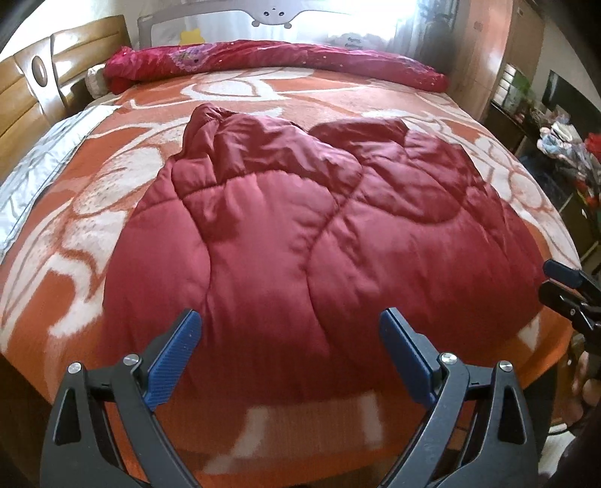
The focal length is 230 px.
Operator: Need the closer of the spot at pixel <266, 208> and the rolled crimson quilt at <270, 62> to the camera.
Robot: The spot at pixel <266, 208>
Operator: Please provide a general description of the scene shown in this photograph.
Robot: The photograph shows a bedroom in which a bed is covered with an orange and cream patterned blanket. A red, puffy quilted item lies on the blanket, and a rolled red textile lies along the far side of the bed. Dark gripper jaws with blue pads are visible in the foreground, and a cluttered surface stands to the right.
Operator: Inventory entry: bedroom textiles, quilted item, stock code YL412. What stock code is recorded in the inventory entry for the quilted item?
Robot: The recorded stock code is YL412.
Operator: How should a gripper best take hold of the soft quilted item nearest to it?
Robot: Gently pinch a fold of the fabric.
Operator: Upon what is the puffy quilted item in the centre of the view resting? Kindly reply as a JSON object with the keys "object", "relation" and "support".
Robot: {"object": "puffy quilted item", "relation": "on", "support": "patterned blanket"}
